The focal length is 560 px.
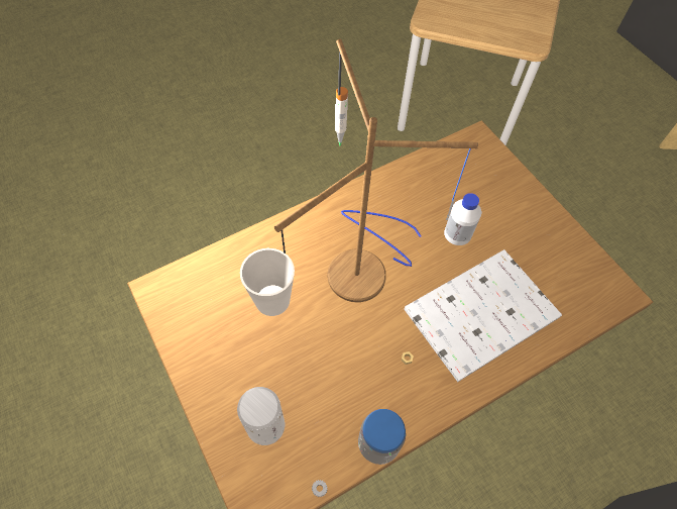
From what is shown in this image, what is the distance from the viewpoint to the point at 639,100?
2.270 metres

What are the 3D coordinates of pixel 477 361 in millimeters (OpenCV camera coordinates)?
(251, 192, 1005)

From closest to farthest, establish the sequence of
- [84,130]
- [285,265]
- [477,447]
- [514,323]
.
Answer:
[285,265] < [514,323] < [477,447] < [84,130]

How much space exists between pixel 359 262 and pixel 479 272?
24.6cm

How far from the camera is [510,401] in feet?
5.378

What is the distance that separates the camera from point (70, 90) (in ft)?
7.345

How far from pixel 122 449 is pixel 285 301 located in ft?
3.433

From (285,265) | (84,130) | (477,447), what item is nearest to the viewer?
(285,265)

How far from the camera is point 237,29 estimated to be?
244.2 centimetres

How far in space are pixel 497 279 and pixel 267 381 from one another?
0.482 m

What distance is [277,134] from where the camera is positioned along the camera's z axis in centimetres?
214.1

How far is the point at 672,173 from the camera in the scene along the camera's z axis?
2.085 m

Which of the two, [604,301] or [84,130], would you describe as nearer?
[604,301]

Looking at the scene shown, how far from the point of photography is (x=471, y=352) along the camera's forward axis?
1.012 metres

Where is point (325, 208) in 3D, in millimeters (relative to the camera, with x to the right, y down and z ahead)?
(-28, -97, 1178)

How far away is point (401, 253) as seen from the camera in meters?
1.121

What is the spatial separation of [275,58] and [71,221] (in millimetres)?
1071

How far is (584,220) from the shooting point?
1.970 metres

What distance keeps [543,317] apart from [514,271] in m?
0.106

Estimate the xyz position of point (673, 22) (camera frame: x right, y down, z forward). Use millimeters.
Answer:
(1315, -908, 2236)

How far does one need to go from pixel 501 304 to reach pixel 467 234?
0.495ft

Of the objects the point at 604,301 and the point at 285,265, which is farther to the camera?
the point at 604,301

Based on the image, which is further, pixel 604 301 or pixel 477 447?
pixel 477 447
